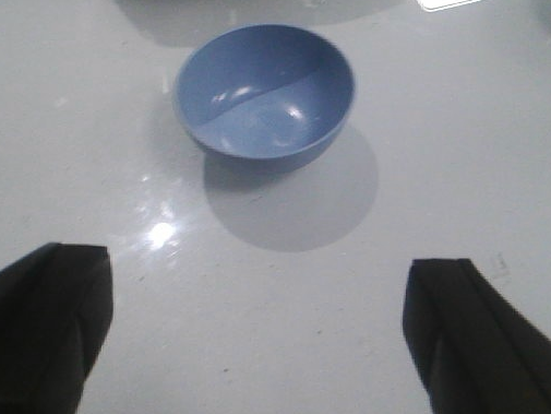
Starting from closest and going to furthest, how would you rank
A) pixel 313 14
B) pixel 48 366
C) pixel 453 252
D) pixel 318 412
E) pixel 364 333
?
pixel 48 366 → pixel 318 412 → pixel 364 333 → pixel 453 252 → pixel 313 14

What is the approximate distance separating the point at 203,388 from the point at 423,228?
18.5 cm

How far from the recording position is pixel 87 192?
414mm

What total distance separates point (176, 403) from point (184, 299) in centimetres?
6.5

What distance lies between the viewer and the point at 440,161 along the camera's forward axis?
0.42 m

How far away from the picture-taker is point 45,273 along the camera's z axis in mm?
97

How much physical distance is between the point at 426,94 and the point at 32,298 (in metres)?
0.42

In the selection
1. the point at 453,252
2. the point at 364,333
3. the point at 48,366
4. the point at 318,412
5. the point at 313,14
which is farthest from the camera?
the point at 313,14

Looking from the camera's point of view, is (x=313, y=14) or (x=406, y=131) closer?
(x=406, y=131)

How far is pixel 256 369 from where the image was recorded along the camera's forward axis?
13.49 inches

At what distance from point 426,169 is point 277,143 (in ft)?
0.39

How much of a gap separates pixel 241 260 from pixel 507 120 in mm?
245

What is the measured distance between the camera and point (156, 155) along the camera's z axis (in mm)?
432

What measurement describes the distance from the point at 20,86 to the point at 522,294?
44.1 centimetres

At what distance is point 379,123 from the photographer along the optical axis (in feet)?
1.45

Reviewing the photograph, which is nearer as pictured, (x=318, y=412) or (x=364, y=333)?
(x=318, y=412)

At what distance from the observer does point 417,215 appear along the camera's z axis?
15.51 inches

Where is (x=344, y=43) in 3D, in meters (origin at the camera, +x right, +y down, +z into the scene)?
(0.065, -0.153, 0.493)

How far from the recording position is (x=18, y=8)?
0.54 meters

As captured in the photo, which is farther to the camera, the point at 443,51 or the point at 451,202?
the point at 443,51

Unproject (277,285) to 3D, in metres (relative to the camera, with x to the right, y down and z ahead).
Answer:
(0.001, 0.053, 0.370)

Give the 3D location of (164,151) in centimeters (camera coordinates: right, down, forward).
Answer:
(-9.1, -4.5, 43.3)

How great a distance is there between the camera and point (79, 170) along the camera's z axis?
1.395 feet
